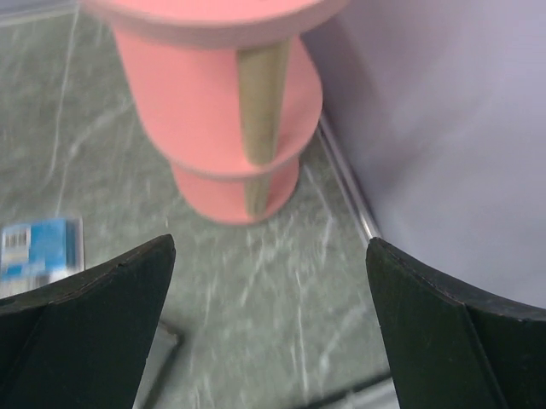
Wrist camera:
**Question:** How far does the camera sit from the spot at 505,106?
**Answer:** 26.5 centimeters.

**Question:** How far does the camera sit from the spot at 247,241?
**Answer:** 47.5 centimeters.

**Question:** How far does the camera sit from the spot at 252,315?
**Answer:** 44.5 centimeters.

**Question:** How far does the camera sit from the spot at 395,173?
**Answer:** 44.7 centimeters.

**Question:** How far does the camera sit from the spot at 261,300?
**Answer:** 45.2 centimeters.

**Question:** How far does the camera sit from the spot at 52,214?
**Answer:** 46.6 centimeters.

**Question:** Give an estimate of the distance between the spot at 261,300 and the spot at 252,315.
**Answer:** 2.3 centimeters.

